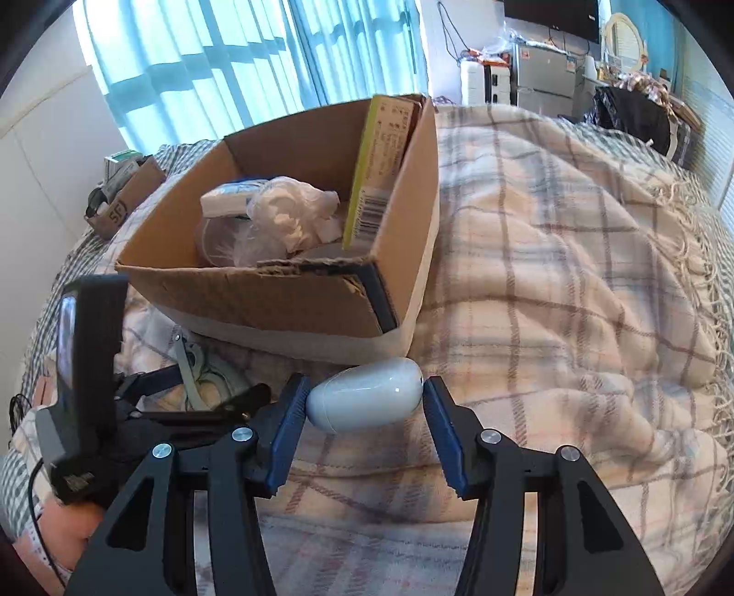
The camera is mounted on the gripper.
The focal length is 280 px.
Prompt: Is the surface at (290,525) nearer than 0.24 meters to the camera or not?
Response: yes

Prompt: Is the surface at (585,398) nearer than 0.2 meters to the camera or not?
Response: yes

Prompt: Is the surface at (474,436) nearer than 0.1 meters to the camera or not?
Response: yes

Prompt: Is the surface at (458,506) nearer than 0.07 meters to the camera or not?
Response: no

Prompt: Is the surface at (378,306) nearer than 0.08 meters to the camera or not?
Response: no

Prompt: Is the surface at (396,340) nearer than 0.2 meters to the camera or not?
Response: yes

